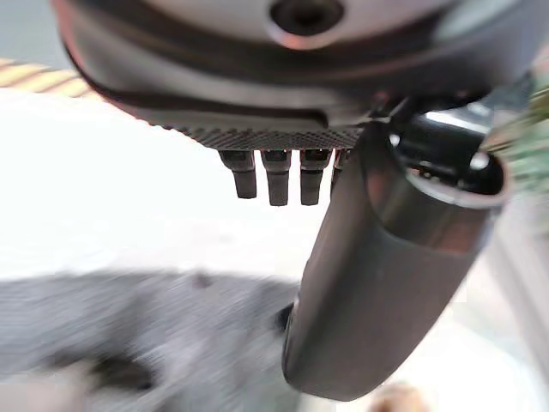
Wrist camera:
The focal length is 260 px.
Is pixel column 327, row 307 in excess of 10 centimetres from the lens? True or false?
false
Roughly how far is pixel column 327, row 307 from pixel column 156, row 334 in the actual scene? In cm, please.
around 55.8 centimetres
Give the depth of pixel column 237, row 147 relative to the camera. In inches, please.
around 3.3 inches
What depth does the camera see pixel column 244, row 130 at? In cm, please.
around 6.9 centimetres
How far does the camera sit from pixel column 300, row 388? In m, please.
around 0.093 metres
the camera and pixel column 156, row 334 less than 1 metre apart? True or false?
true
